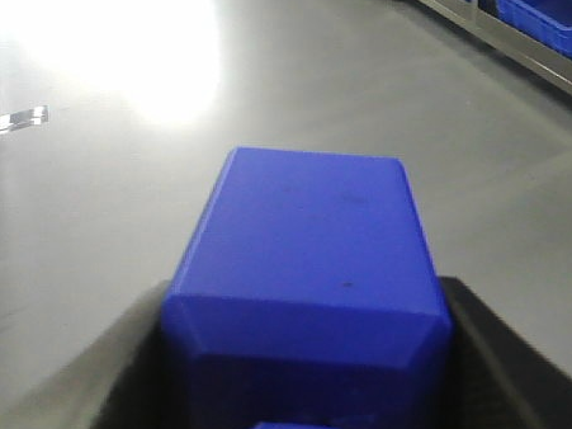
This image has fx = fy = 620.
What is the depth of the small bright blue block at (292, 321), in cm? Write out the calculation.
Physical size ≈ 4.4 cm
Endpoints: (161, 321), (450, 321)
Apparent size = 450 − 161 = 289 px
Depth = focal length × physical size / apparent size = 620 × 4.4 / 289 = 9.4 cm
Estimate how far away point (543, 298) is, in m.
1.35
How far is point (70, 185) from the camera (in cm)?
193.6
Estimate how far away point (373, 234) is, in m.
0.12
